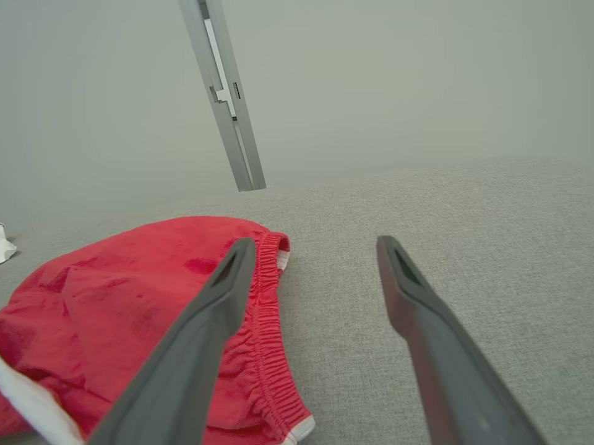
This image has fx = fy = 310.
From where this photo was taken, how far away is point column 520, row 120?
Maybe 689 mm.
Where along the depth axis is point column 566, row 187, counting from the camera?
Roughly 342 mm.
Please compare point column 457, row 387 and point column 397, row 362 and say which is nearer to the camera.
Point column 457, row 387 sits closer.
